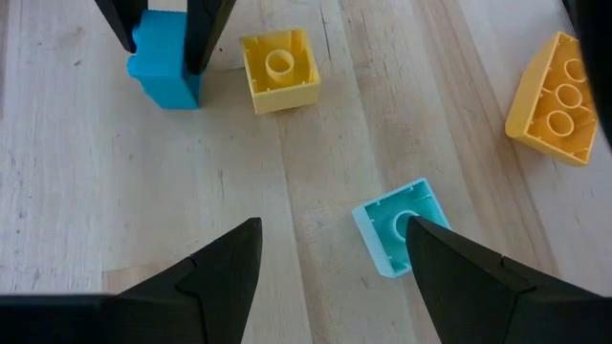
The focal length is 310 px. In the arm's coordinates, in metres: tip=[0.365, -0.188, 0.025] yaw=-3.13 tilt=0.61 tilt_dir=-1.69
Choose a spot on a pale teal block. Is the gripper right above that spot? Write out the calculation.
Pale teal block: at (397, 227)
Where the gripper would land: (323, 235)
Error right in the image ≈ 0.028 m
Error up in the image ≈ 0.003 m
Image right, in the arm's axes = (cos(yaw), sin(yaw)) = (cos(-3.13), sin(-3.13)) = (-1.000, -0.012)
Image up, in the arm's axes = (-sin(yaw), cos(yaw)) = (0.012, -1.000)
Move = error right × image right + error up × image up = 0.028 × (-1.000, -0.012) + 0.003 × (0.012, -1.000) = (-0.028, -0.003) m
Target = tip + move = (0.365, -0.188) + (-0.028, -0.003) = (0.337, -0.191) m
Distance to move = √((-0.028)² + (-0.003)²) = 0.028 m
Lined up (within 0.02 m)? 0.028 ≥ 0.02, so no
